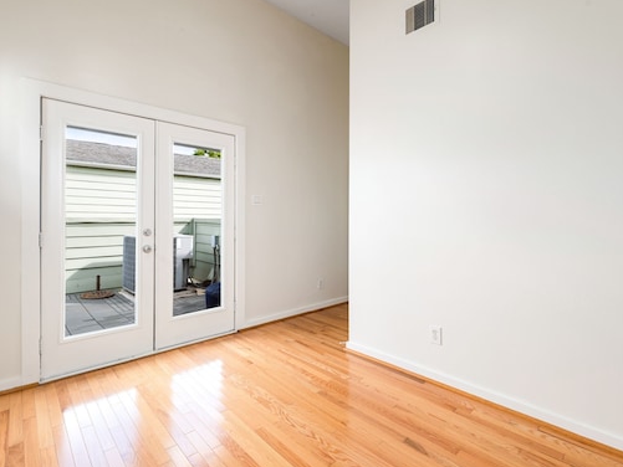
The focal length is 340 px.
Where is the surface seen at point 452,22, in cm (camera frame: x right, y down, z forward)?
(105, -158, 248)

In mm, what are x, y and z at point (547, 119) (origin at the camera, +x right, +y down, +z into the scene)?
(1459, -705, 2065)

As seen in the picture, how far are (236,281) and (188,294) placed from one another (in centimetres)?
51

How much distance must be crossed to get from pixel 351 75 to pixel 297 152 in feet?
4.04

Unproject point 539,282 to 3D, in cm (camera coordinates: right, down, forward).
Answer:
(143, 31, 214)

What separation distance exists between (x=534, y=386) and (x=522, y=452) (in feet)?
1.56

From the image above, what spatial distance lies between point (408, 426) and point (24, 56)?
3.53m

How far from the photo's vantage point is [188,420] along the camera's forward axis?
2119 millimetres

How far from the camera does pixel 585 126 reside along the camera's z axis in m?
1.93

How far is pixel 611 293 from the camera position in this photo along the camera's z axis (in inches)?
74.2

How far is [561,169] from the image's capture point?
79.8 inches

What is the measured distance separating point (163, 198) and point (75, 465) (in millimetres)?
1976

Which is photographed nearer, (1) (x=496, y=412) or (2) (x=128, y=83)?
(1) (x=496, y=412)

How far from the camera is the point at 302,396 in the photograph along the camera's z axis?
2399 millimetres

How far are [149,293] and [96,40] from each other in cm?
210

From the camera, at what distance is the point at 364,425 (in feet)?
6.81

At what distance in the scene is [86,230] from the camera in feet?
8.87

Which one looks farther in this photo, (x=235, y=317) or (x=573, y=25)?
(x=235, y=317)

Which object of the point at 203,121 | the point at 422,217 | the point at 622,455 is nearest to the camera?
the point at 622,455

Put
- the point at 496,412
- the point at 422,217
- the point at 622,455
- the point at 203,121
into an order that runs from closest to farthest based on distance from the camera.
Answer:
1. the point at 622,455
2. the point at 496,412
3. the point at 422,217
4. the point at 203,121

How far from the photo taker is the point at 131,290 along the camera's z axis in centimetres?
297

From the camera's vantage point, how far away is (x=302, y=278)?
14.2 feet

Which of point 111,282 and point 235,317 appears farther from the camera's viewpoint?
point 235,317
